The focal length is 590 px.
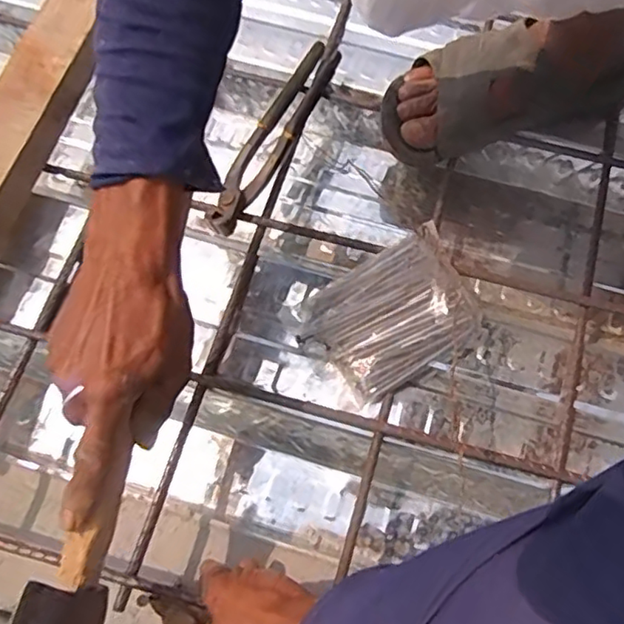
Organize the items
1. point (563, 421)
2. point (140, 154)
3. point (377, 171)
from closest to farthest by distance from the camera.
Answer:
point (140, 154) → point (563, 421) → point (377, 171)

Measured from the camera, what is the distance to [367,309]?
1.632 feet

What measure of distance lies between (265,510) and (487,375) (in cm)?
22.5

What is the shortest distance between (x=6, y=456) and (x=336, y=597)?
357 mm

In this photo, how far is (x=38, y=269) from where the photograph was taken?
0.57 metres

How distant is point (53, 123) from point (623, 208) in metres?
0.55

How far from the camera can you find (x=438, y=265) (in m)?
0.50

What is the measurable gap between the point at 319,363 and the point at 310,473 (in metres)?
0.10

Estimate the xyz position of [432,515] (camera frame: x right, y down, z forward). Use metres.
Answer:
(0.105, 0.175, 0.500)

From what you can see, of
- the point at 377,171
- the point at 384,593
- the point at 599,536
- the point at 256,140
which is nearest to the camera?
the point at 599,536

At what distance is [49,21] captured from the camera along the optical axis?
0.59 m

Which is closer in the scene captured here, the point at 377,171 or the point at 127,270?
the point at 127,270

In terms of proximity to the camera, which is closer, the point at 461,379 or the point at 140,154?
the point at 140,154

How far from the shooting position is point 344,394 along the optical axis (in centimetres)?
48.9

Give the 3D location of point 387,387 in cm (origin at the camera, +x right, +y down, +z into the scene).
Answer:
(6.3, 6.1, 48.0)

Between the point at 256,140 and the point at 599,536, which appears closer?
the point at 599,536

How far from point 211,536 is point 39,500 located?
6.05 inches

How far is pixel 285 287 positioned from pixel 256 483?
17.5 cm

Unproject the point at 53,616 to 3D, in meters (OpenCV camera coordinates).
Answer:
(-0.133, 0.160, 0.330)

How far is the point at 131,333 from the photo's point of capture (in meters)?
0.36

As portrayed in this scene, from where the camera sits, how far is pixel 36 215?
1.852ft

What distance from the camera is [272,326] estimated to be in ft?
1.73

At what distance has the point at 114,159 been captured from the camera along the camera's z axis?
0.35m
